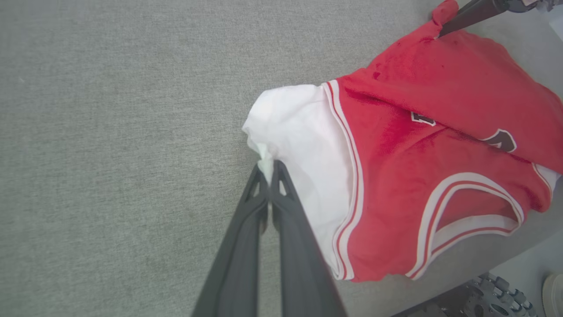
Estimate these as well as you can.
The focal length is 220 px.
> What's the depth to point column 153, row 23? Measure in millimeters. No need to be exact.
198 millimetres
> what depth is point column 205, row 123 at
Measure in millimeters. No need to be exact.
177 millimetres
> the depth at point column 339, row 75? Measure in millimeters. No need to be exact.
217 millimetres
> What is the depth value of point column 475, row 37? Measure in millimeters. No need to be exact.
286 millimetres
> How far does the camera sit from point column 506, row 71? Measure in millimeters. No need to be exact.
274 millimetres
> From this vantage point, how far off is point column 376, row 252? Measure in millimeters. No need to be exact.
176 millimetres
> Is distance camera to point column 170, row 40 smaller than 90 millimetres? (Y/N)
N
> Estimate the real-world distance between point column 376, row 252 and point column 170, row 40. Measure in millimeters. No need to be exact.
260 millimetres
